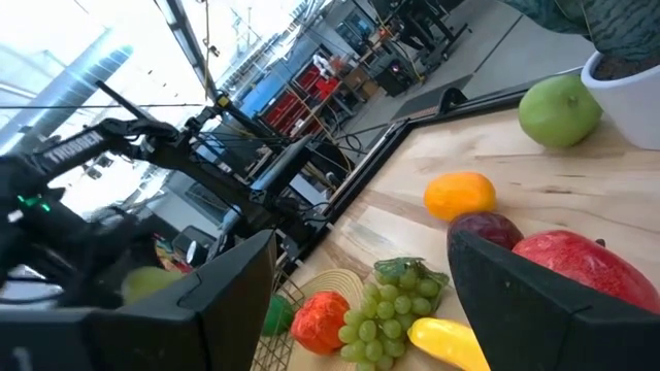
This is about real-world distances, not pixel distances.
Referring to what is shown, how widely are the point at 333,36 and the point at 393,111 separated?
1423 mm

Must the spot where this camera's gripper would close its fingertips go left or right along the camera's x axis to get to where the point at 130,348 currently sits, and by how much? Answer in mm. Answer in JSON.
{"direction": "left", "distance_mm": 36}

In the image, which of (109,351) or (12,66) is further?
(12,66)

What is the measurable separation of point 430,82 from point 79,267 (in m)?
4.749

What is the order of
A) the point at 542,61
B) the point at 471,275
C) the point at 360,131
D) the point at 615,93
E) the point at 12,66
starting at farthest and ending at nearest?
the point at 360,131 → the point at 12,66 → the point at 542,61 → the point at 615,93 → the point at 471,275

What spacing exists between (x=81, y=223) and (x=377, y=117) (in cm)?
485.6

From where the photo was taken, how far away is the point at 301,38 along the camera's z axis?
15.868 feet

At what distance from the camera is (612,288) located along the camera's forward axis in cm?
16.9

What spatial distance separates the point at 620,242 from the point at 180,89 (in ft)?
14.235

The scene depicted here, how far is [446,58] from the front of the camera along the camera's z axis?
4.819 meters

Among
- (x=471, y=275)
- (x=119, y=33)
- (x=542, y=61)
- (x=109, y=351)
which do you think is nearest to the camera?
(x=109, y=351)

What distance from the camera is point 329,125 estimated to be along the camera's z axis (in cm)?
515.8

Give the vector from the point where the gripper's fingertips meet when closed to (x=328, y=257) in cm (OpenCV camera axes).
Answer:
(-2.1, 11.8, 55.4)

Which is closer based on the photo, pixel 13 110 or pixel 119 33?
pixel 13 110

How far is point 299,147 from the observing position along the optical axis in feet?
4.013

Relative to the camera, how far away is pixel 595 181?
0.975 ft

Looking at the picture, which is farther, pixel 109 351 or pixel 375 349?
pixel 375 349

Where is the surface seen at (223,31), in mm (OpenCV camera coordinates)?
(-1491, -2118, 4496)

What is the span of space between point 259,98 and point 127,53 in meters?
1.769

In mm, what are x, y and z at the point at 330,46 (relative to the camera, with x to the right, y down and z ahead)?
(-48, -2092, 4947)

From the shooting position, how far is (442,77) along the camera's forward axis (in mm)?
4369

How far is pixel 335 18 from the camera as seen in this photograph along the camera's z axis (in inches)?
192.06

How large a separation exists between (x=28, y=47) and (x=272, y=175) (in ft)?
10.637

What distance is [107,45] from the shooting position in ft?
10.686

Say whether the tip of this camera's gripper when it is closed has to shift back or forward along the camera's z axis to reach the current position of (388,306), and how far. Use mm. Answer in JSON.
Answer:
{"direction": "forward", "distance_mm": 223}

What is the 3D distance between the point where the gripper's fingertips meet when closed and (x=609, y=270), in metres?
0.152

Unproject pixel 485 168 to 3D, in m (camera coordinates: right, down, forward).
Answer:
(0.204, -0.027, 0.449)
